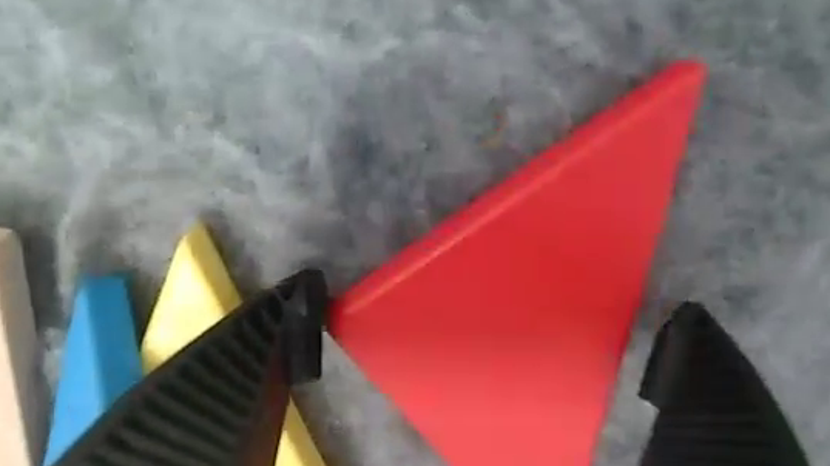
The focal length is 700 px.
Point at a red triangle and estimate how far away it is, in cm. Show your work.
Location: (492, 329)
Opposite edges: (410, 246), (633, 313)
Size in the image = √((633 - 410)² + (313 - 246)²) = 233 px
Physical size ≈ 3.6 cm
Distance from the camera = focal length × physical size / size in the image = 700 × 3.6 / 233 = 10.8 cm
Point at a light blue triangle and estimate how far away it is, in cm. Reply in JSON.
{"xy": [102, 357], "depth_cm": 11.2}
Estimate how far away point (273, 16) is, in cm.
10.6
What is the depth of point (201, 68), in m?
0.109
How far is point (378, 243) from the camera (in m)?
0.117
